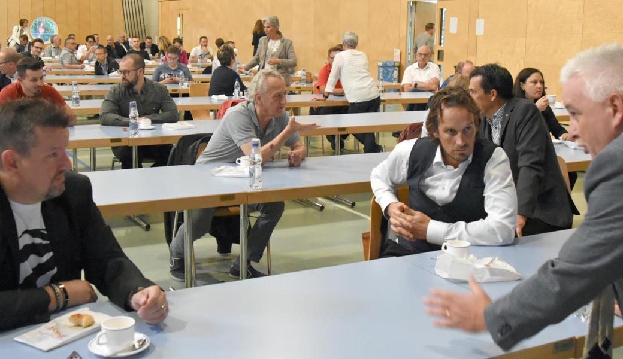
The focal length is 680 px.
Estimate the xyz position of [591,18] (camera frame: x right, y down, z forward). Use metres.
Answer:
(4.22, -2.43, 10.23)

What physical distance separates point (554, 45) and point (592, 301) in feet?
33.3

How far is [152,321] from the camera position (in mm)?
1865

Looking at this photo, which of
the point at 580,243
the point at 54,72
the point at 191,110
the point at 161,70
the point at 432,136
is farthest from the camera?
the point at 54,72

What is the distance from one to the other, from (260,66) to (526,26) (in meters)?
4.76

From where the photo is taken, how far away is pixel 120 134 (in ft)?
17.0

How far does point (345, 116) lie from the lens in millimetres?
6738

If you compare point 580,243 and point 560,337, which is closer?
point 580,243

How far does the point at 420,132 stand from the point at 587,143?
3.32m

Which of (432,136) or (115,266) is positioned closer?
(115,266)

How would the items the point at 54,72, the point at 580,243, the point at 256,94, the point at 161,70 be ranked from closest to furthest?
the point at 580,243
the point at 256,94
the point at 161,70
the point at 54,72

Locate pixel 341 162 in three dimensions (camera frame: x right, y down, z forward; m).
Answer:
(0.19, -0.11, 4.27)

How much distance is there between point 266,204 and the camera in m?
4.09

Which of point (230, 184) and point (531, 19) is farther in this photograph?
point (531, 19)

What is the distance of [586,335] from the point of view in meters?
1.75

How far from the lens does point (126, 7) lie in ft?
81.8

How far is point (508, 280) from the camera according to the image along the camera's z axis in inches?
89.2

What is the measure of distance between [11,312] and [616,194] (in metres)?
1.49

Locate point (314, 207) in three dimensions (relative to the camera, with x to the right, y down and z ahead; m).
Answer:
(0.02, 0.25, 6.11)

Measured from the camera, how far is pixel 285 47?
9.51 m

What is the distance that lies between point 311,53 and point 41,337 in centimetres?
1522

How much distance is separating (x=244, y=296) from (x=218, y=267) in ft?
7.85

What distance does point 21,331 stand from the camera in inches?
70.6
